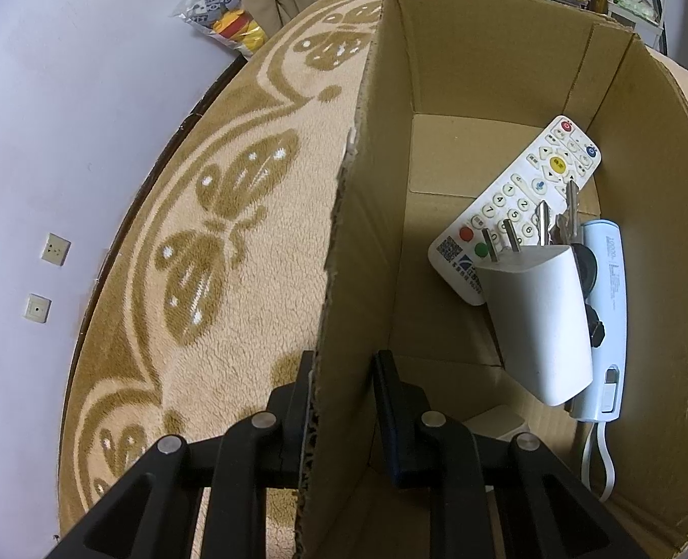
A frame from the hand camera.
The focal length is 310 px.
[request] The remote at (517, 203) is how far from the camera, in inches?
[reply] 6in
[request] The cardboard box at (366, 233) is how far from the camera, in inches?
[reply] 4in
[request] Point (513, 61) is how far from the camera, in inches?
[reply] 5in
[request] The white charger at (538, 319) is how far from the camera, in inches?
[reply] 4in
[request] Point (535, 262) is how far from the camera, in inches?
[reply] 4in
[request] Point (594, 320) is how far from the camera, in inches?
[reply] 4in
